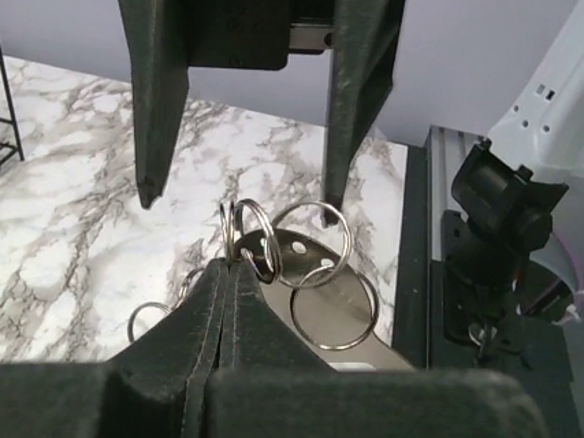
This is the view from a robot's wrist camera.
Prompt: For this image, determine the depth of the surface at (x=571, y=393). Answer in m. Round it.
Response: 0.48 meters

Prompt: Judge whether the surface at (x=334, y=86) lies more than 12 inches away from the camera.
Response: nope

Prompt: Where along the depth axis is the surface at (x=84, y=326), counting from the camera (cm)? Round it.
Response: 46 centimeters

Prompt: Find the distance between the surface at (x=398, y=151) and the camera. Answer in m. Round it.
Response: 0.77 meters

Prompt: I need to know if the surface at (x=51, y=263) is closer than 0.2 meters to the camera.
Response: nope

